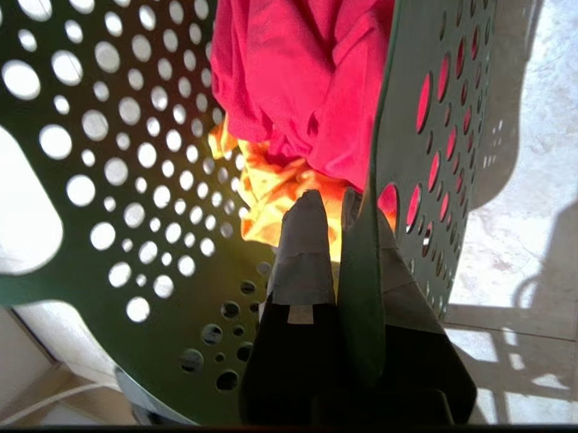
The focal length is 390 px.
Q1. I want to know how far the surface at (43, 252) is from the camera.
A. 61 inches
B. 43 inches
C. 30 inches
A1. B. 43 inches

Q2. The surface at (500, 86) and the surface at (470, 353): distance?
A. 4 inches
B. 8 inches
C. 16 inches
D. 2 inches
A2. C. 16 inches

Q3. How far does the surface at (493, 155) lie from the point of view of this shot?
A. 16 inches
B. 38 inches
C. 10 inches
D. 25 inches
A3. A. 16 inches

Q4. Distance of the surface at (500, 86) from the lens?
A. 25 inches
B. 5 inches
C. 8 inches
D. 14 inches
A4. D. 14 inches

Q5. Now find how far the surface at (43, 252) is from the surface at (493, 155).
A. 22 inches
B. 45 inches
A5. B. 45 inches

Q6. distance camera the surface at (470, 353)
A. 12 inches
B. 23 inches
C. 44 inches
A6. B. 23 inches

